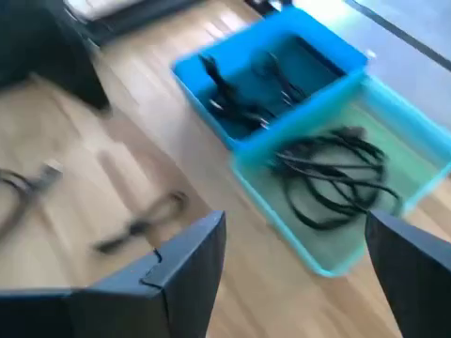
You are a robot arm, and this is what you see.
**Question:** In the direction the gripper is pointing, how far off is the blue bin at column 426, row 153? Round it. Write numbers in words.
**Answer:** thirty-three centimetres

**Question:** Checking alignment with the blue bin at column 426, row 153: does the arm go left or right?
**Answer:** right

